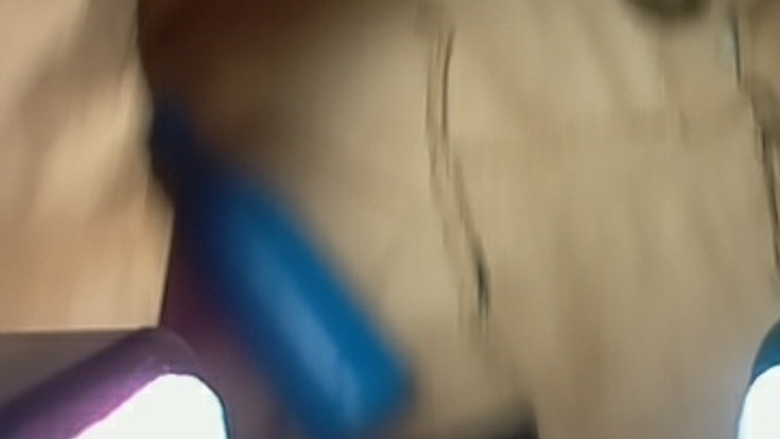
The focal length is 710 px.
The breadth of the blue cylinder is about 1.2 in.
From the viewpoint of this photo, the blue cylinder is 7.3 in away.
